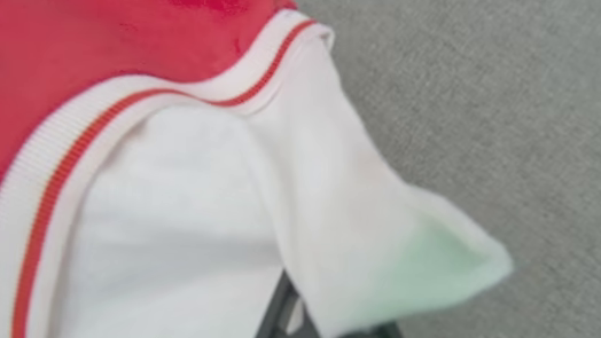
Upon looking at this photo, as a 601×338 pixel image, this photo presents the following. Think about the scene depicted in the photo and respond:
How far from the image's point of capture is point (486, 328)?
0.541 feet

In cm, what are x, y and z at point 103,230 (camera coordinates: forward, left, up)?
(12.5, 4.4, -1.4)

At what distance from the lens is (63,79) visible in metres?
0.141

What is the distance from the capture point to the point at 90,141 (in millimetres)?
125

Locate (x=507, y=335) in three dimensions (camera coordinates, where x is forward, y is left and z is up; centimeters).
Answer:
(16.5, -6.4, -5.1)

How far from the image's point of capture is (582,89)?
0.195m

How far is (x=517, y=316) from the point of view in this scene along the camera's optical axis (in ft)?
0.547

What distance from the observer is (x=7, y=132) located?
0.442ft

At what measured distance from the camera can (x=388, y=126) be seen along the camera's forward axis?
18.2 cm

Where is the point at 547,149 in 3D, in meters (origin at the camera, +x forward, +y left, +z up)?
(0.186, -0.083, 0.007)

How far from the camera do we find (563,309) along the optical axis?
169mm

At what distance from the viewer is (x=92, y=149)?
12.4 cm
